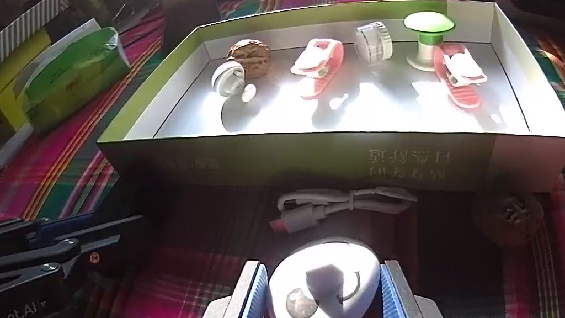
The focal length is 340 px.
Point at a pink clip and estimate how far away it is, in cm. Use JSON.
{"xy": [321, 57], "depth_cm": 20.1}
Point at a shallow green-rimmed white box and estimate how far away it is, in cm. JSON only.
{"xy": [177, 117], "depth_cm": 22.8}
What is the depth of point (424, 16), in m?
0.196
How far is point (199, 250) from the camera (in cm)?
15.3
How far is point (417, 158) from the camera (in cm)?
13.1
